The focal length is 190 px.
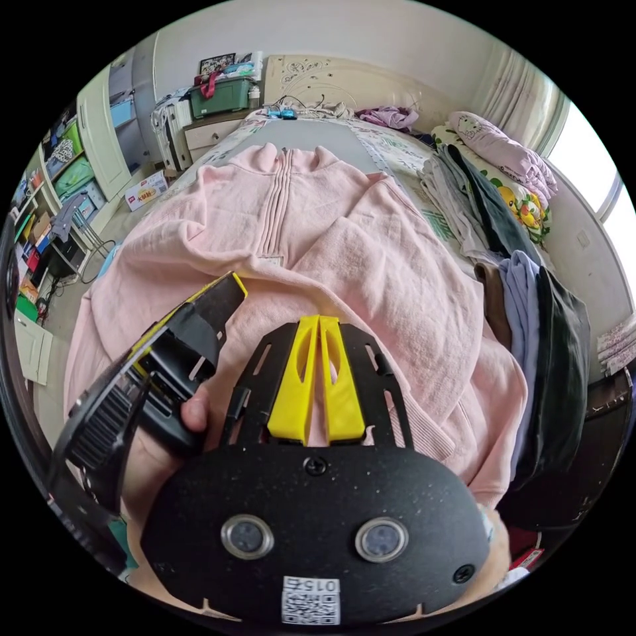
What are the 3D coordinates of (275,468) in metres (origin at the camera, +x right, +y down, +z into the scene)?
(-0.012, 0.042, 0.043)

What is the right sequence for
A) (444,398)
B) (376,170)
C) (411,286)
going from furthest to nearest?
(376,170)
(411,286)
(444,398)

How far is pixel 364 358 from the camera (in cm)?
8.7

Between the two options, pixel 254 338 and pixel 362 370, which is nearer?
pixel 362 370

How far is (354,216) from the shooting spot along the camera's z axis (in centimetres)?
29.7

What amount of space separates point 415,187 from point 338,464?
67.6 cm

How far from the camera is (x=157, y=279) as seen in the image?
0.702ft

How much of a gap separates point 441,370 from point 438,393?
2.7 cm

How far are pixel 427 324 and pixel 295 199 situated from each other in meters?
0.31

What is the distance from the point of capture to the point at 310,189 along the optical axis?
328mm

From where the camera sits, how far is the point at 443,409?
16.6 cm

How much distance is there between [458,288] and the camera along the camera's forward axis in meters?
0.24

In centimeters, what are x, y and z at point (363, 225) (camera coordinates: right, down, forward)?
(7.7, -16.2, 28.9)

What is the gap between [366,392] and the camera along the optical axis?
0.07 meters

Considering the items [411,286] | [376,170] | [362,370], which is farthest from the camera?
[376,170]

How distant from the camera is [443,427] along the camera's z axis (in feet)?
0.53

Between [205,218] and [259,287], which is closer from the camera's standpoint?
[259,287]

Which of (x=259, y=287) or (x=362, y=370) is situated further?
(x=259, y=287)

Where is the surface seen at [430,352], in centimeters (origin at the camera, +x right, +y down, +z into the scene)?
(12.8, 3.5, 19.1)

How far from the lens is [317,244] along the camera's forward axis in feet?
0.76

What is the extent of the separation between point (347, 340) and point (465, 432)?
207 millimetres

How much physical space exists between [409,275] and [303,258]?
151mm

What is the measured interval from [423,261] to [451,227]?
0.858ft
